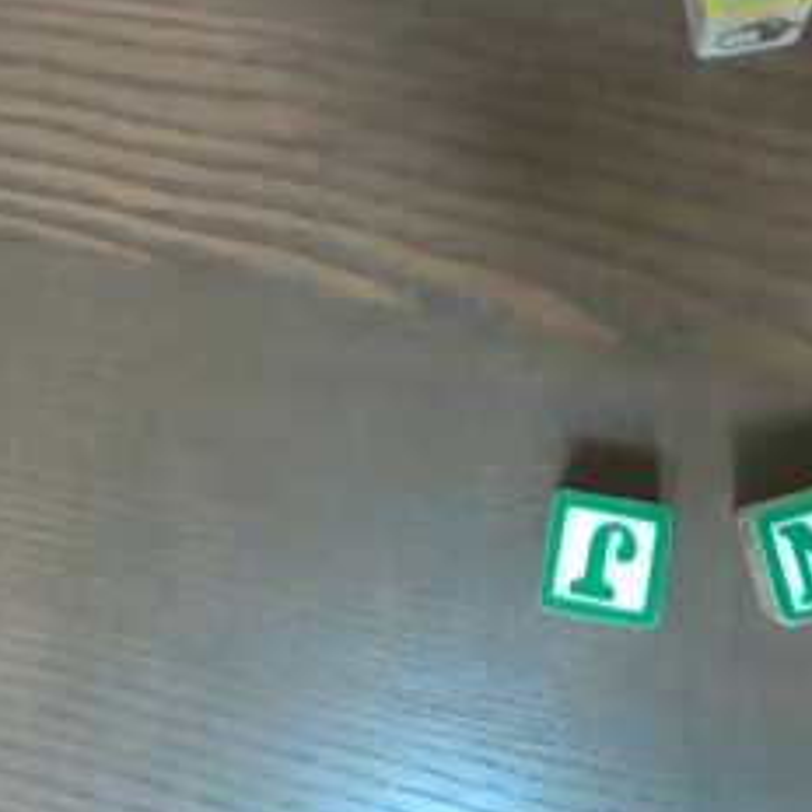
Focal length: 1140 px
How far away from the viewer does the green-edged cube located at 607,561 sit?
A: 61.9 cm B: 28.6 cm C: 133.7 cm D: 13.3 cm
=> B
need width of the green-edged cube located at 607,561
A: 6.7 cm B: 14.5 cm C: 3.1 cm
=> C
